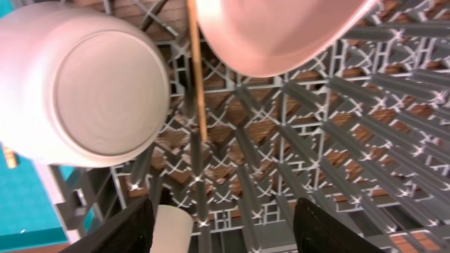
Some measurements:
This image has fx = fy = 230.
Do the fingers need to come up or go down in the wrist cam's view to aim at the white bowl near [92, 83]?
Up.
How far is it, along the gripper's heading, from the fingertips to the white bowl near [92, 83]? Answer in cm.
~6.0 centimetres.
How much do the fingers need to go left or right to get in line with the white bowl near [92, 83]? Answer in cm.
7.7 centimetres to the left.
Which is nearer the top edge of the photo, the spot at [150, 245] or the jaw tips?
The jaw tips.
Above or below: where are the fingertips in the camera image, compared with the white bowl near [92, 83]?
Below.
